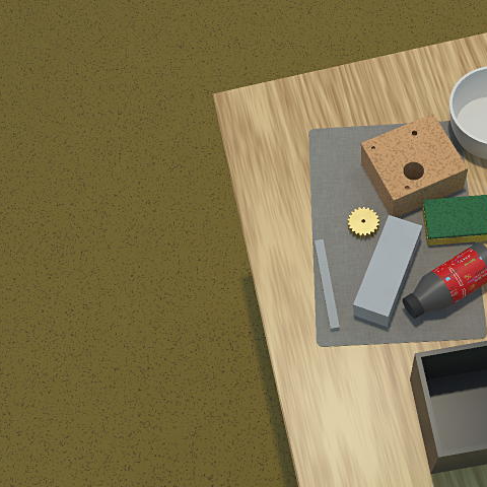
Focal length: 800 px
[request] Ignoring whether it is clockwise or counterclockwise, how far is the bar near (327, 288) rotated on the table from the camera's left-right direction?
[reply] 83 degrees.
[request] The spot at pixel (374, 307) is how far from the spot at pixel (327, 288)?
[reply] 7.8 cm.
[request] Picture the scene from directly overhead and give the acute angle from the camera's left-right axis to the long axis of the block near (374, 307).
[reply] 66 degrees.
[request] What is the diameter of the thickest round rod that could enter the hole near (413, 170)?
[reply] 2.8 cm.
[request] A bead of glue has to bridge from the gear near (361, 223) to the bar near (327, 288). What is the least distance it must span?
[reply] 3.8 cm.
